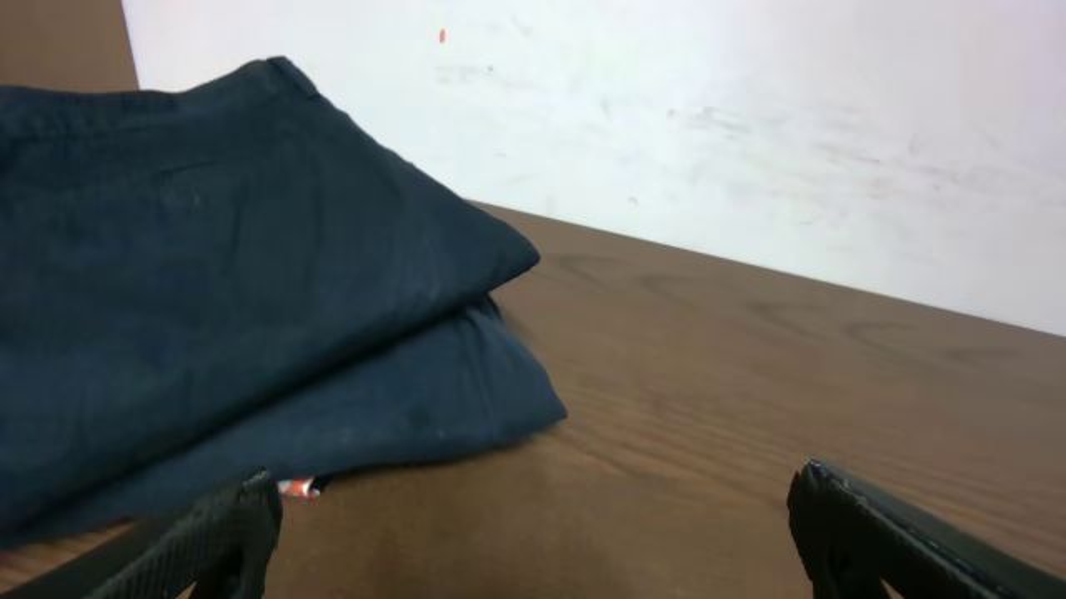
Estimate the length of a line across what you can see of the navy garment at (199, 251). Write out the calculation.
Actual size ≈ 15.8 cm
Opposite edges: (123, 94), (272, 401)
Size in the image = sqrt((272 - 123)^2 + (401 - 94)^2) = 341 px
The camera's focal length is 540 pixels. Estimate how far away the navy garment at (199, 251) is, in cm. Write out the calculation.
Distance from the camera = focal length * actual size / size in the image = 540 * 15.8 / 341 = 25.0 cm
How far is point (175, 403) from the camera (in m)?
0.208
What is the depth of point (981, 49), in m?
0.461
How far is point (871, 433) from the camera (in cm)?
39.1
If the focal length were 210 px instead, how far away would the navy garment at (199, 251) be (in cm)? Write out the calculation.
Distance from the camera = focal length * actual size / size in the image = 210 * 15.8 / 341 = 9.7 cm
